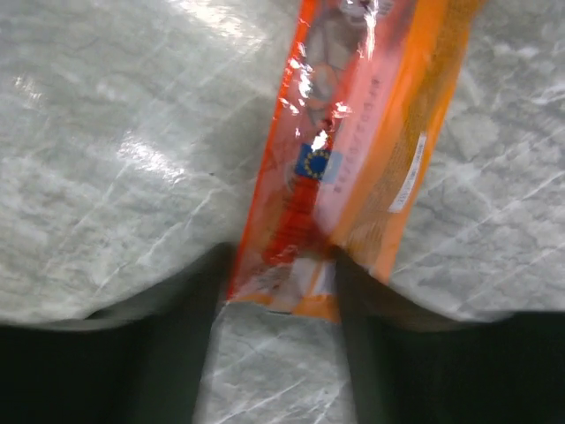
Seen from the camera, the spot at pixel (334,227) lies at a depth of 135 millimeters.
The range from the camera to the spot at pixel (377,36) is 112 millimeters.
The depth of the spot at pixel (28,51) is 123 millimeters.
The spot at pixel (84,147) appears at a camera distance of 134 millimeters.
